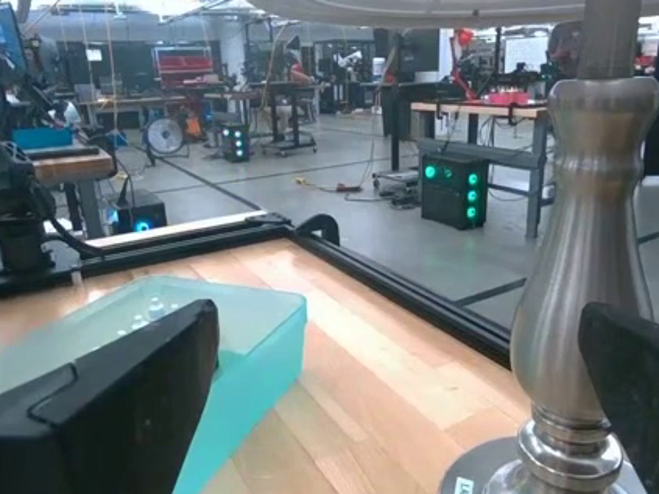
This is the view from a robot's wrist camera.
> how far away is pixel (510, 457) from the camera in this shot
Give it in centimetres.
28.8 cm or so.
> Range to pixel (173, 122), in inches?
About 204.0 in from the camera.
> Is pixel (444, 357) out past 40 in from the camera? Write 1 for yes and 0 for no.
0
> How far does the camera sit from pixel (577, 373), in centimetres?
20.1 cm or so.
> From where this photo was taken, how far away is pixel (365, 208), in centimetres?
Roughly 448.7 cm from the viewpoint.
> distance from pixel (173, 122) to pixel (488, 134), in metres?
Somewhere around 3.107 m.
